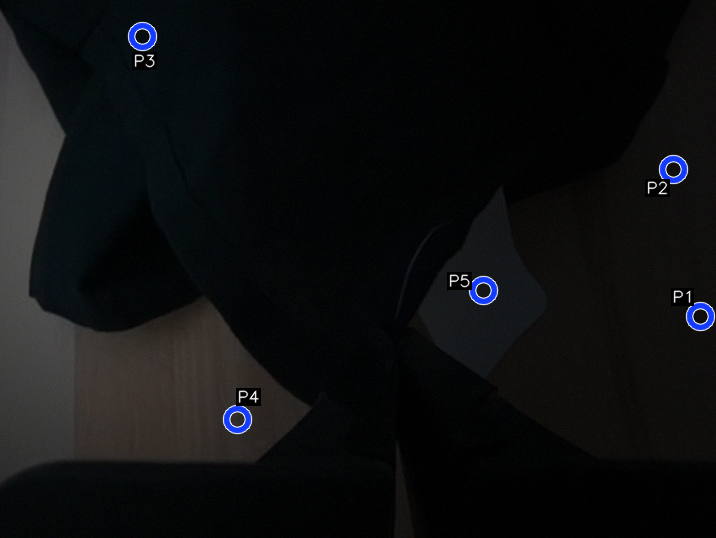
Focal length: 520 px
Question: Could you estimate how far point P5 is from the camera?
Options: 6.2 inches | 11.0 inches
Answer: 6.2 inches

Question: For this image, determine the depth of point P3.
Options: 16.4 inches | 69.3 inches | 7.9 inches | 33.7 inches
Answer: 7.9 inches

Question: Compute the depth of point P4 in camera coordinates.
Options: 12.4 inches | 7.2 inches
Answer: 7.2 inches

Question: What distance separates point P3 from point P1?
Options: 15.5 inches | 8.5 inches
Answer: 8.5 inches

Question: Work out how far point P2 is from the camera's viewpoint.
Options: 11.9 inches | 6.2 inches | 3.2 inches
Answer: 6.2 inches

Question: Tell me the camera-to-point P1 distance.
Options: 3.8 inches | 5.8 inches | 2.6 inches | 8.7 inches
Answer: 5.8 inches

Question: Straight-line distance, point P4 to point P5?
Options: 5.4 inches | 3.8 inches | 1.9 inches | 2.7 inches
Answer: 3.8 inches

